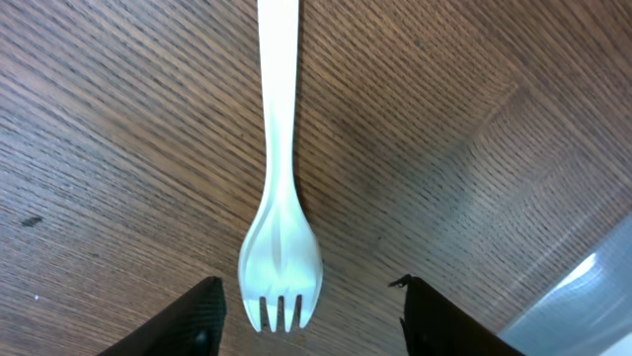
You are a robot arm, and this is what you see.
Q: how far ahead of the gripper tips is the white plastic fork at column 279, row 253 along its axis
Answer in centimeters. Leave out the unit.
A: 1.9
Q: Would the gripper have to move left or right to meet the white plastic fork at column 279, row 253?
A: left
